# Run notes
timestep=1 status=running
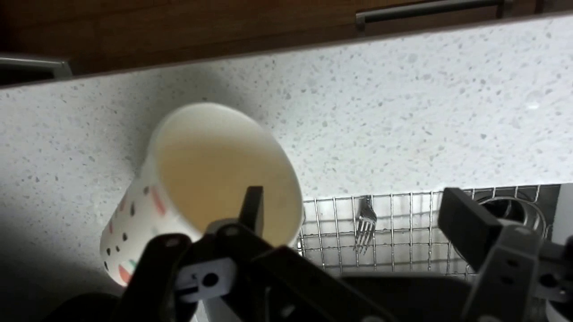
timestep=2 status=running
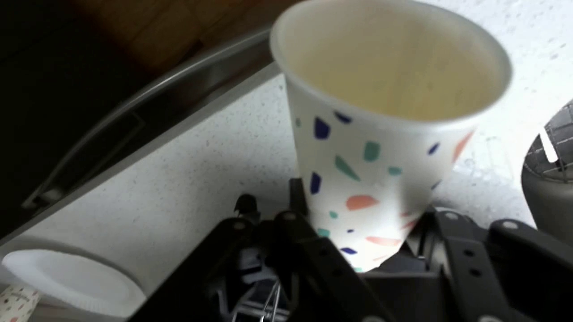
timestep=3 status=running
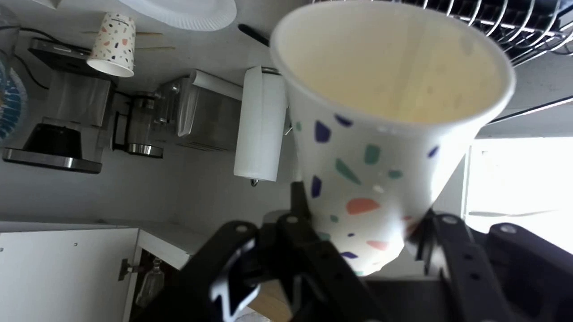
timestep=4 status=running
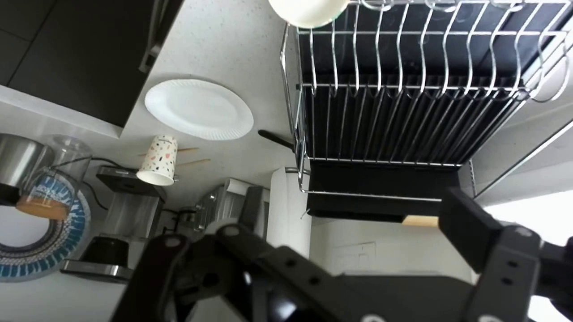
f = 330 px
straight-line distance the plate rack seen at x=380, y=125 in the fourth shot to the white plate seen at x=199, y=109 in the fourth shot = 390 mm
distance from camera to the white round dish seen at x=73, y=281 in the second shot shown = 564 mm
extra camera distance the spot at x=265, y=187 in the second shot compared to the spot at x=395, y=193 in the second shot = 204 mm
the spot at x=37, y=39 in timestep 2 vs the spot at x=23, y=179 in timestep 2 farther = The spot at x=37, y=39 in timestep 2
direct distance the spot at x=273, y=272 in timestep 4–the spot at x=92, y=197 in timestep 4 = 1365 mm
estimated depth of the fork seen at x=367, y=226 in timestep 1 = 483 mm
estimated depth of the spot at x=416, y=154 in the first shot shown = 207 mm
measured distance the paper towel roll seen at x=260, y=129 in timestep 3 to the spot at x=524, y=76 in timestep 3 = 562 mm
